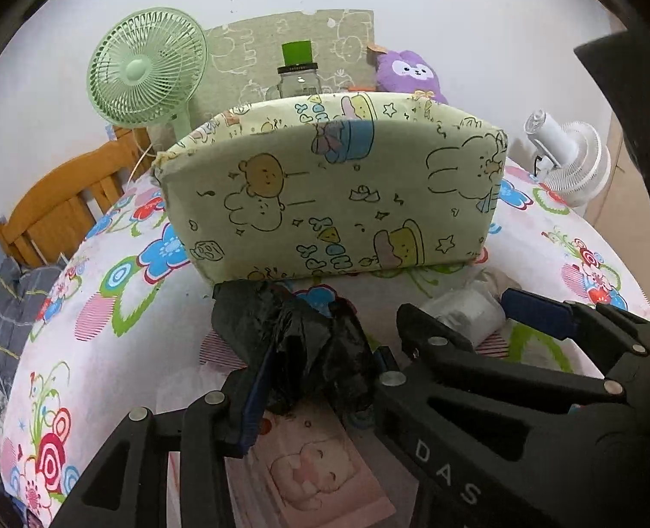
Where along the depth axis is pixel column 526, row 173, counting from the camera? Measure in m.
0.30 m.
Please identify which of pixel column 354, row 303 and pixel column 235, row 147 is nearest the camera.
Pixel column 235, row 147.
Find the distance between pixel column 306, row 386 and the camera. Measure in m.
0.09 m.
How far back from the lens is pixel column 138, row 403? Measure in m.
0.11 m.
Compare pixel column 192, row 306 with pixel column 310, row 137: which one is closer to the camera?
Pixel column 310, row 137.
Can you estimate how far pixel column 306, row 386 is from pixel column 192, row 306? Measure in m.
0.12 m.
How far is it from pixel column 310, row 137 over to pixel column 138, row 403? Measure in m.
0.17 m.
